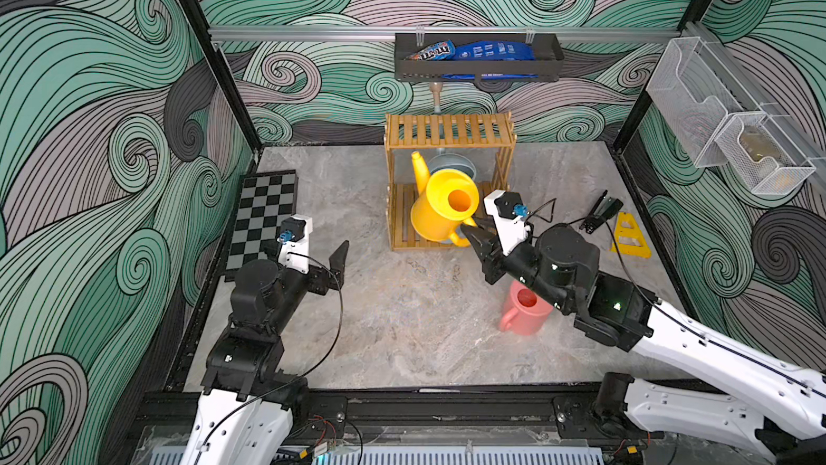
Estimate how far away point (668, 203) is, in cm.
104.9
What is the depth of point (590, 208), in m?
1.07
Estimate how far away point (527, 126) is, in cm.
123.0
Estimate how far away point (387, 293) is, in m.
0.91
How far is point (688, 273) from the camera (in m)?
0.97
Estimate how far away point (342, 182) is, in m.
1.14
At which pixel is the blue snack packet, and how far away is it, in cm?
(523, 50), 94.2 cm
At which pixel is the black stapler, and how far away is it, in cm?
(608, 207), 105.0 cm
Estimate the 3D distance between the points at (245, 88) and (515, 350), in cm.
100.3
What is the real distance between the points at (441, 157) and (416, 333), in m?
0.40
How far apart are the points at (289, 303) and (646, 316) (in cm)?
49.6
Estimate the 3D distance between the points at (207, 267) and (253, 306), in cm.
61.3
